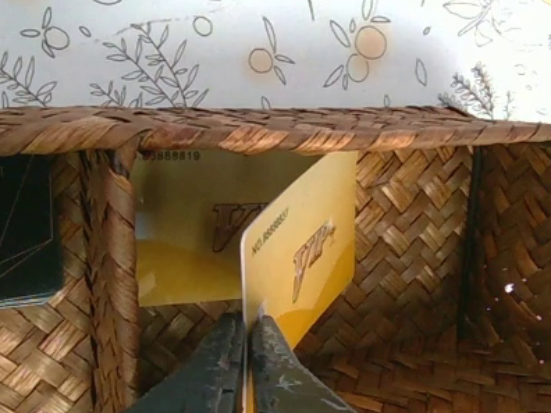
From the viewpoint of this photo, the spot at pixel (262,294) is 14.5 centimetres away.
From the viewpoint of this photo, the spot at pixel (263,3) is 20.0 centimetres away.
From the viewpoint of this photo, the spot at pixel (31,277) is 17.8 centimetres away.
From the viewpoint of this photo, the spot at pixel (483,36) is 23.6 centimetres away.
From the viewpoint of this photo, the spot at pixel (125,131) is 11.7 centimetres away.
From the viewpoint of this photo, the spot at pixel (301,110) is 20.6 centimetres away.
